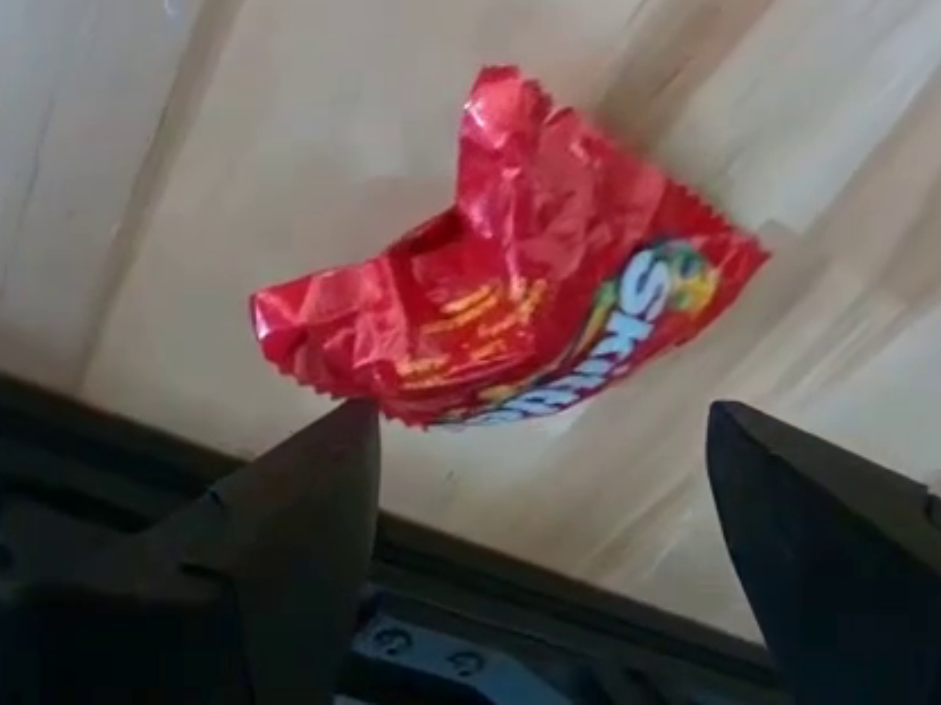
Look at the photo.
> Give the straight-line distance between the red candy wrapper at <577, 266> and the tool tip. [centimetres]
2.7 centimeters.
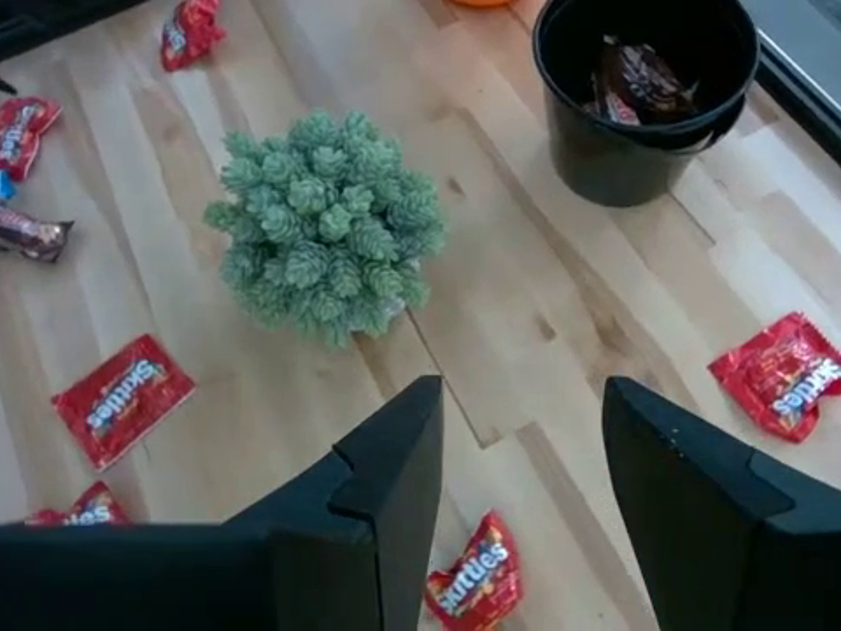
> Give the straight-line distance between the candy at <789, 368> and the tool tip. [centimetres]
34.2 centimeters.
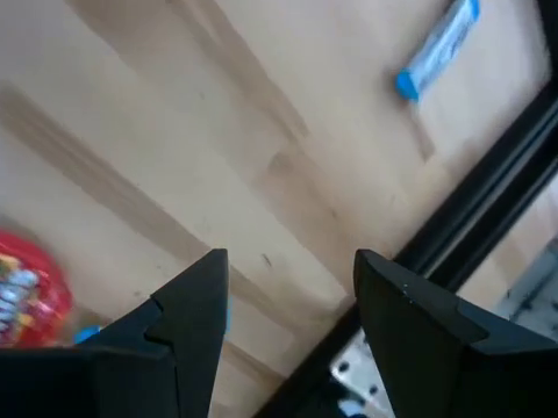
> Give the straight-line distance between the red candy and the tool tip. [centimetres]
14.9 centimeters.
